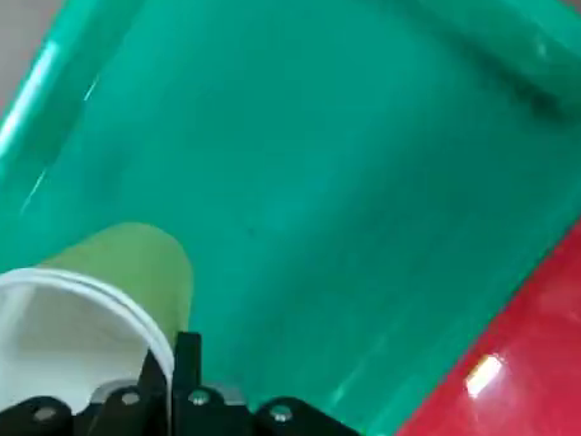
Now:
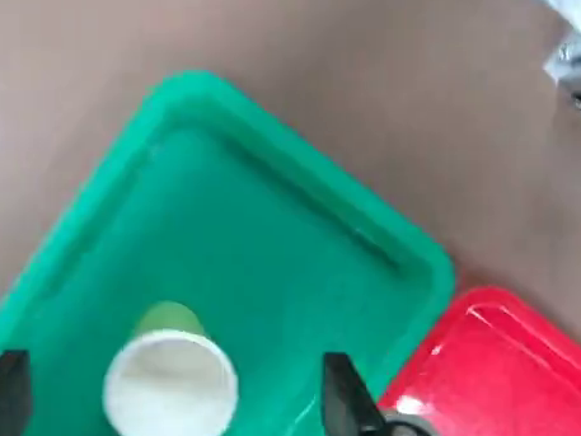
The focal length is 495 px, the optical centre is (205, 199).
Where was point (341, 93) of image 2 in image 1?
out of view
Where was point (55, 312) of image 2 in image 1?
[46, 183]
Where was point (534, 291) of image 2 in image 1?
out of view
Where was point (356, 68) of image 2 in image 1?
out of view
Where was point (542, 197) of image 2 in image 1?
out of view
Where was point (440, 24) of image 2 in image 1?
out of view
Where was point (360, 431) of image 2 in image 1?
on the gripper
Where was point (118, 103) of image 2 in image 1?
out of view
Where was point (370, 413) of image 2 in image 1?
on the gripper
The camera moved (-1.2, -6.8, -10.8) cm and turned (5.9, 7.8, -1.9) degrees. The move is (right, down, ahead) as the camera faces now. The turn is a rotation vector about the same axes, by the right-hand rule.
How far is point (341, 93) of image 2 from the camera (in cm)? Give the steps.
In image 1: out of view, so can't triangulate
Estimated depth ≈ 36.5 cm
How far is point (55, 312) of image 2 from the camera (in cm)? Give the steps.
In image 1: (46, 183)
Lens distortion: small
Corrected for the turn = (46, 183) rotated by (-5.9, -7.8, 1.9) degrees = (-33, 228)
Shift in x = -33 - 55 = -88 px
Pixels from centre = -33 - 205 = -238 px
Depth = (focal length × move right - pixels from centre × move ahead) / shift = (495 × (-1.2) - (-238) × (-10.8)) / (-88) = (-594 - 2570.4) / (-88) = -3164.4 / (-88) = 36.0 cm
